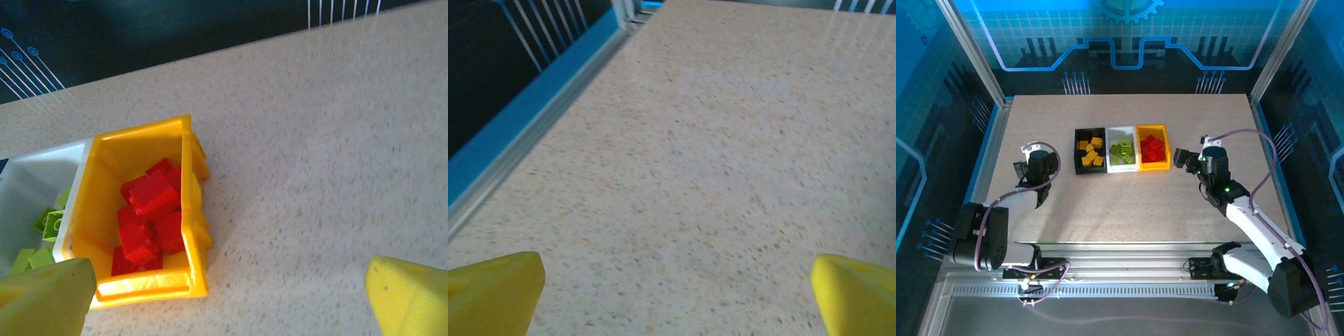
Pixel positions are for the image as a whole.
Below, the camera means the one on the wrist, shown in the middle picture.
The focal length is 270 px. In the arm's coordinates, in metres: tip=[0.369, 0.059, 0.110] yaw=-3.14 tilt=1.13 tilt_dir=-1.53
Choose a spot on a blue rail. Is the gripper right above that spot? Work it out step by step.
Blue rail: at (524, 119)
Spot straight below the gripper: (686, 316)
Offset right in the image ≈ -0.211 m
Offset up in the image ≈ 0.233 m
Image right, in the arm's axes = (cos(yaw), sin(yaw)) = (cos(-3.14), sin(-3.14)) = (-1.000, -0.002)
Image up, in the arm's axes = (-sin(yaw), cos(yaw)) = (0.002, -1.000)
Move = offset right * image right + offset up * image up = -0.211 * (-1.000, -0.002) + 0.233 * (0.002, -1.000) = (0.211, -0.233) m
Goal = tip + move = (0.369, 0.059) + (0.211, -0.233) = (0.580, -0.174) m
Distance to move = sqrt(0.211^2 + (-0.233)^2) = 0.314 m
Lined up (within 0.02 m)? 0.314 >= 0.02, so no
